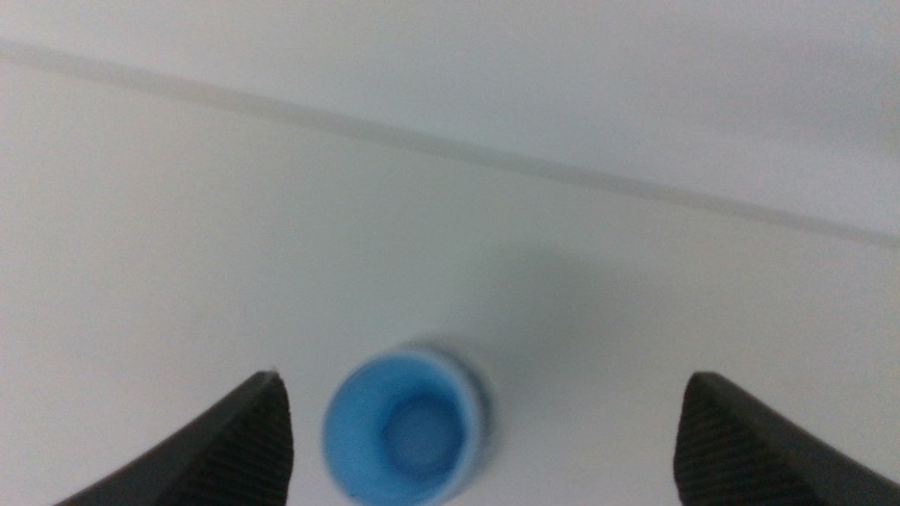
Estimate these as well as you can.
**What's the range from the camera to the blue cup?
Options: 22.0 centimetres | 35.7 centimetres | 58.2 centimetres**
35.7 centimetres

